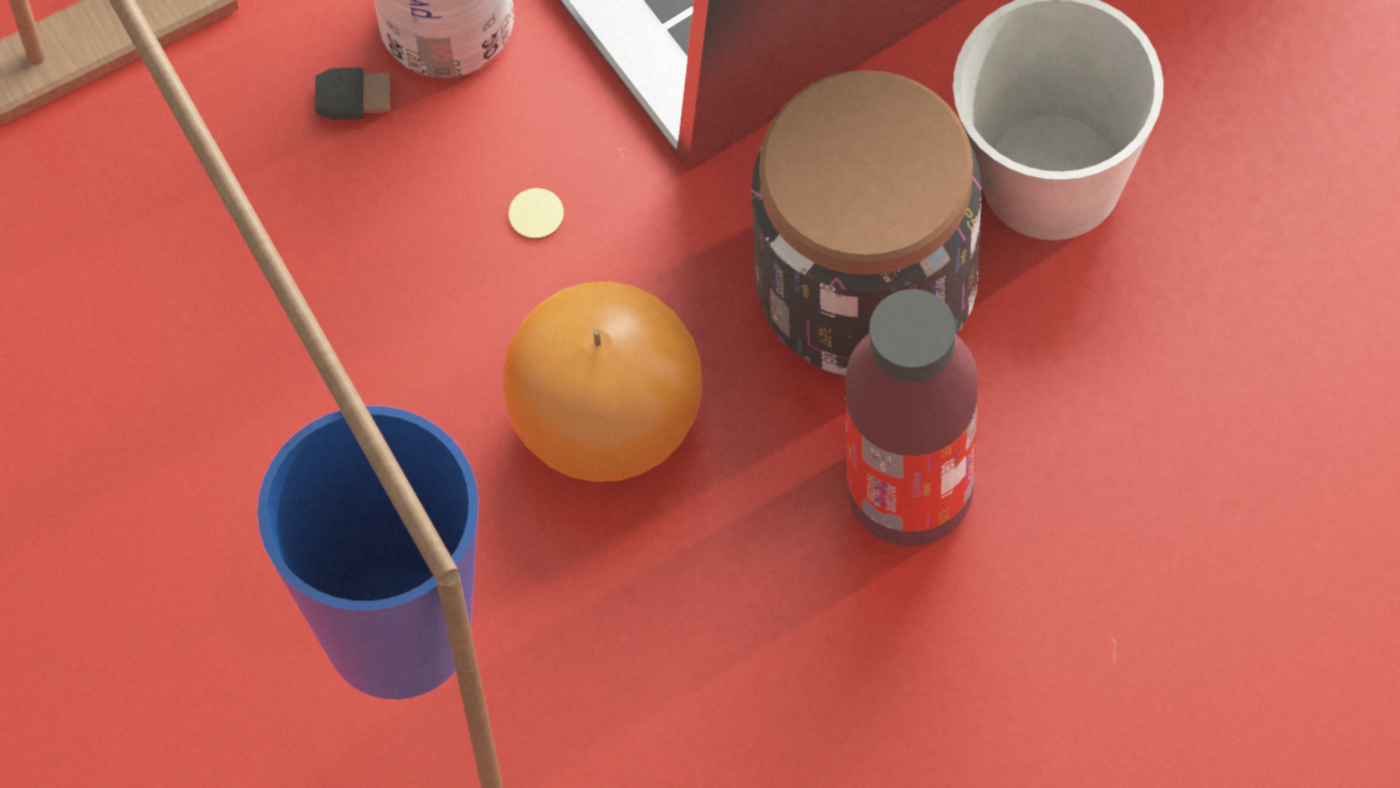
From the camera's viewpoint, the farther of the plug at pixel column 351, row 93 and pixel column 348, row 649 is the plug at pixel column 351, row 93.
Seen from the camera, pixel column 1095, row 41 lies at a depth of 1.93 m.
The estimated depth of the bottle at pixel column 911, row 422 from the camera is 1.81 m.
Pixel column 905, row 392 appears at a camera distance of 1.80 m.
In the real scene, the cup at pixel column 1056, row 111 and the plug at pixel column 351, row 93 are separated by 0.27 m, point to point.
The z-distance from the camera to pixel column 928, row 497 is 1.87 m.
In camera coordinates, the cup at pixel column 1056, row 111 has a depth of 1.97 m.
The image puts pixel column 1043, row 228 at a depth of 1.94 m.
